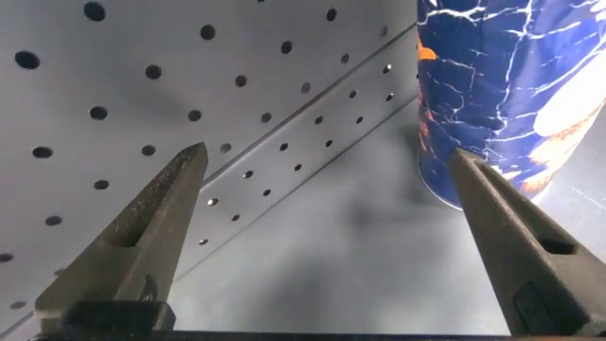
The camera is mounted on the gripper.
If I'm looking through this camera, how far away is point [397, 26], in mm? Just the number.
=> 154
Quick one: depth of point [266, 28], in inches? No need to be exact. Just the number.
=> 5
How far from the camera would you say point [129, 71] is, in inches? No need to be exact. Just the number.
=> 4
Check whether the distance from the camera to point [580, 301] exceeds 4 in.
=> No.
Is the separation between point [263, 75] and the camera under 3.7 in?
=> No.
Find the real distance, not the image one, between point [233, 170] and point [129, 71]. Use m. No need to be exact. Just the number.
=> 0.07
